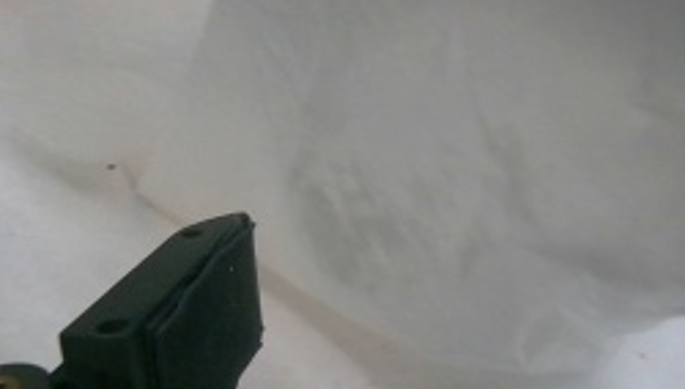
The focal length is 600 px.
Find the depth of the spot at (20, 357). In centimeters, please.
18.7 centimetres

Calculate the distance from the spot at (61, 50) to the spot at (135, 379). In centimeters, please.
30.4 centimetres

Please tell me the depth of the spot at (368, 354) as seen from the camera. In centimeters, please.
19.4 centimetres

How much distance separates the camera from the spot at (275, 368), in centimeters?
18.9 centimetres

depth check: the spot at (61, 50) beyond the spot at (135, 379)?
yes

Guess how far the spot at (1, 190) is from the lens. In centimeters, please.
24.5 centimetres

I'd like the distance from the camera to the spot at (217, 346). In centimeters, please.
8.5 centimetres

